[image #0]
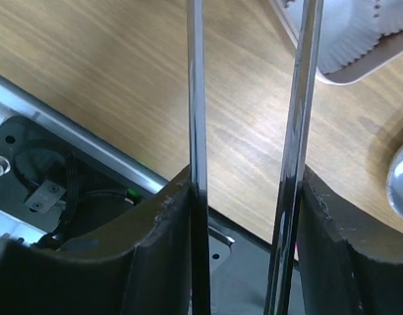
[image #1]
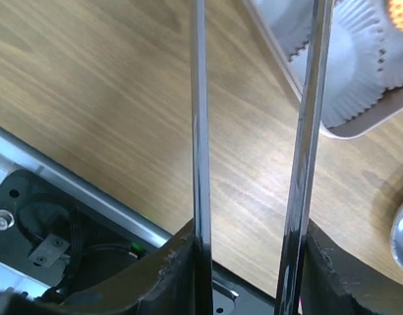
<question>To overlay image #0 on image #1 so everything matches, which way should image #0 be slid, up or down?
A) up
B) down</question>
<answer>B</answer>
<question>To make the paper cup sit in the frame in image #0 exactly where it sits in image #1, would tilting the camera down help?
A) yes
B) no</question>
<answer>B</answer>
